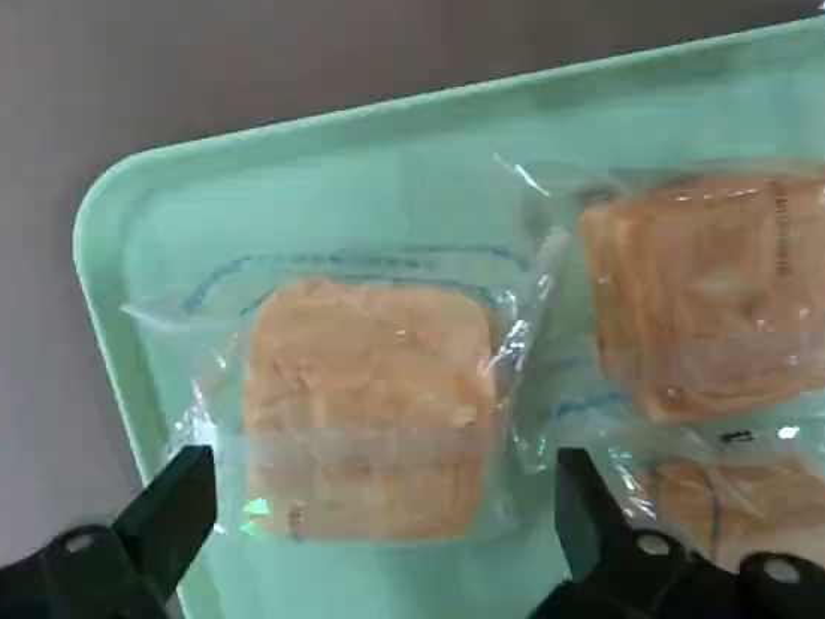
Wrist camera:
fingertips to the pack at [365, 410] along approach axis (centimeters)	1.7
